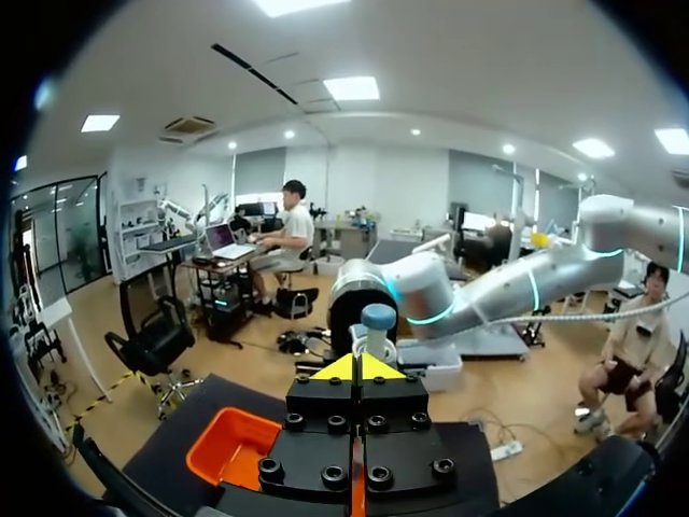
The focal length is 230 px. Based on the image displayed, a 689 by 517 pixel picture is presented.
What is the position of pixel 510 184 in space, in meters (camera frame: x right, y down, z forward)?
(3.597, -1.966, 4.143)

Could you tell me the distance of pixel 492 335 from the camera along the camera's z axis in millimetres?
1827

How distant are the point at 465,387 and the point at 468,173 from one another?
4.48 meters

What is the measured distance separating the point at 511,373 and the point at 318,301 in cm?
224.5

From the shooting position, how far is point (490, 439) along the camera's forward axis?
2.930ft

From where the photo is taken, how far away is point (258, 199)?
520.9cm

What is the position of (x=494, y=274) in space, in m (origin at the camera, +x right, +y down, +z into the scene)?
(0.247, 0.008, 0.352)

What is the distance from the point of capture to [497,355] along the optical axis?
1.68 m

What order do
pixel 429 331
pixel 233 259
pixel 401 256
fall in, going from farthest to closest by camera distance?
pixel 401 256 > pixel 233 259 > pixel 429 331

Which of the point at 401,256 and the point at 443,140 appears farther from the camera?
the point at 443,140

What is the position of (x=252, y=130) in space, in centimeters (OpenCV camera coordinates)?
(-182.9, -246.1, 321.2)

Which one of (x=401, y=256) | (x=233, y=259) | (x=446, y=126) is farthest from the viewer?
(x=446, y=126)

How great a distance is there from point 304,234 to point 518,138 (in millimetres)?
3562

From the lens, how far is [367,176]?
4.65 meters

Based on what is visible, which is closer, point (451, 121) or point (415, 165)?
point (451, 121)

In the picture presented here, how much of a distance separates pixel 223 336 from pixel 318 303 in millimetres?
1187

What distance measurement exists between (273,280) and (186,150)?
3541mm

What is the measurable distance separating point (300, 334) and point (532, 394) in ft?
6.79

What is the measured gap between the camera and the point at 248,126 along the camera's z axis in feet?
10.04

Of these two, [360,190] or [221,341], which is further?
[360,190]

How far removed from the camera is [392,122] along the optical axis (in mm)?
3063

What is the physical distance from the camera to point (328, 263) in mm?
3480

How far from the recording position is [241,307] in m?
2.23
